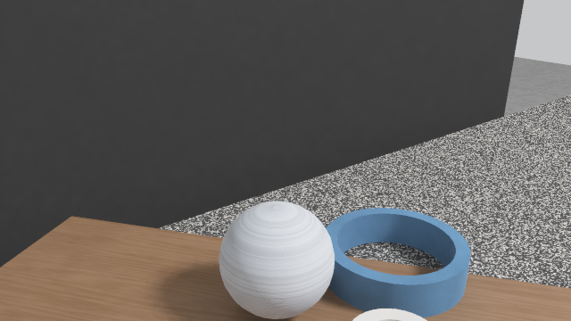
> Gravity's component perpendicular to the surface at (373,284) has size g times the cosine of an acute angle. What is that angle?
~89°.
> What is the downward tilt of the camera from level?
~22°.
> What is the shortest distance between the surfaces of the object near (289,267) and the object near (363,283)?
~0.2 inches.
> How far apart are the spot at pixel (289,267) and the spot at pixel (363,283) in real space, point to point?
~2.3 inches.
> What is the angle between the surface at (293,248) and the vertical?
~40°.
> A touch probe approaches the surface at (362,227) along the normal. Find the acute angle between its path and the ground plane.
~0°.
